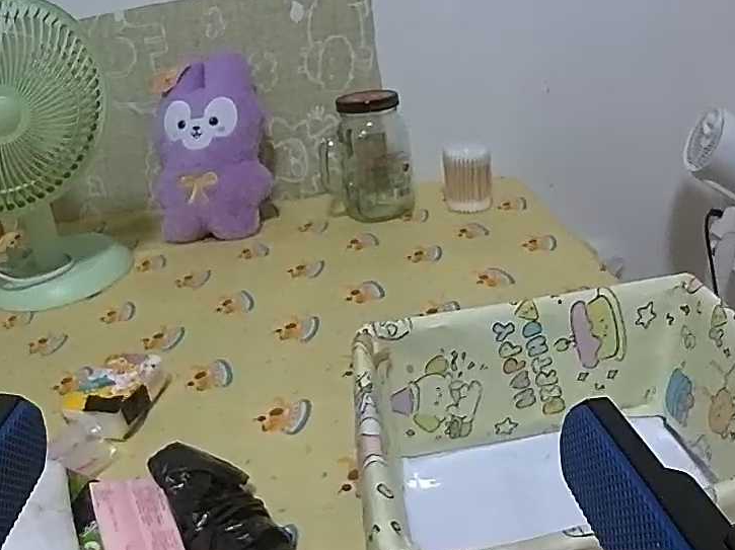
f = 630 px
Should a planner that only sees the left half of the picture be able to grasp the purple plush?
yes
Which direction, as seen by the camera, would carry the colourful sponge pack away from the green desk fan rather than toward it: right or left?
right
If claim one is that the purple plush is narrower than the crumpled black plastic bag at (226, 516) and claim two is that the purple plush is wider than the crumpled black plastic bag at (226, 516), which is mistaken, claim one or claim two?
claim one
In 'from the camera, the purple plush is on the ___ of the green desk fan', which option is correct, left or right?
right
